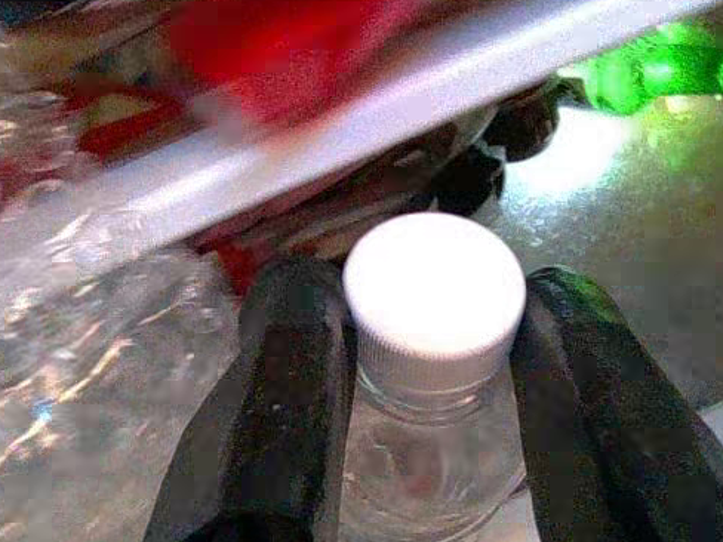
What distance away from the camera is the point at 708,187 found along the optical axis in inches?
14.83

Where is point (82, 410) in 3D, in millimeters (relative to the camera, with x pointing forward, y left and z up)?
(86, 39, -19)

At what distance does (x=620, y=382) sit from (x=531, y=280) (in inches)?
1.17

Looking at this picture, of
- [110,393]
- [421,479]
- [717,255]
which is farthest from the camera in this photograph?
[717,255]

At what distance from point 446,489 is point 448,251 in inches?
2.04

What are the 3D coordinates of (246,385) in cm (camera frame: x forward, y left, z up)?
(7.2, 1.3, -1.4)

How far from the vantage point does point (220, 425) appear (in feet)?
0.226

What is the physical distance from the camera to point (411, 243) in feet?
0.324

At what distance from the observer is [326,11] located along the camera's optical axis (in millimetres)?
92

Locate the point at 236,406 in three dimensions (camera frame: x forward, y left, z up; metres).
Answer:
(0.069, 0.014, -0.015)

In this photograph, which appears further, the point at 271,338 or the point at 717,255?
the point at 717,255

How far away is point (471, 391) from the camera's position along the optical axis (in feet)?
0.310

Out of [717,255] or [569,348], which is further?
[717,255]

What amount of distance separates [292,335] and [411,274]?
0.024 meters

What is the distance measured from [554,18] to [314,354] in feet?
0.239

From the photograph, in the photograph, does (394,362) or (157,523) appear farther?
(394,362)

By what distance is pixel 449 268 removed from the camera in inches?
3.71

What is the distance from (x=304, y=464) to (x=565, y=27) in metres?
0.087

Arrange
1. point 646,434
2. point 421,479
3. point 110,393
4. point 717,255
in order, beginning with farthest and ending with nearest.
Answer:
point 717,255, point 421,479, point 110,393, point 646,434

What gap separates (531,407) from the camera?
8.5 centimetres

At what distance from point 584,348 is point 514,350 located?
0.070ft

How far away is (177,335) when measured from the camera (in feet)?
0.267

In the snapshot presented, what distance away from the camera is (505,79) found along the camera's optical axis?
0.105m
